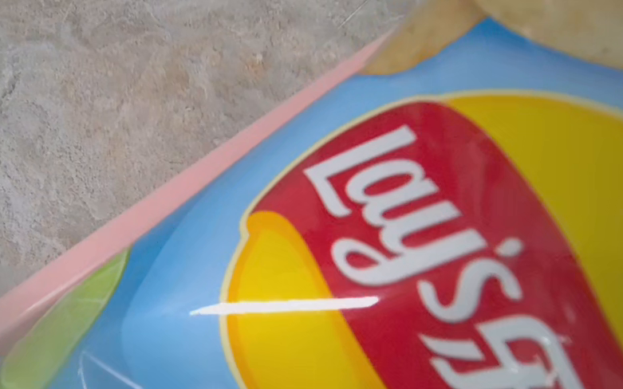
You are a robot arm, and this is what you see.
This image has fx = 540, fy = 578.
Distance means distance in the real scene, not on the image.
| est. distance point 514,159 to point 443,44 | 0.024 meters. |
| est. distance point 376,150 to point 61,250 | 0.219 meters. |
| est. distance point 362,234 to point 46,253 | 0.226 meters. |
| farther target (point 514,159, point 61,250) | Point 61,250. |
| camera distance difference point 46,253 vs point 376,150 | 0.164 meters. |
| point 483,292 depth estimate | 0.085 meters. |
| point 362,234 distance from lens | 0.089 meters. |
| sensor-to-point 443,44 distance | 0.102 meters. |
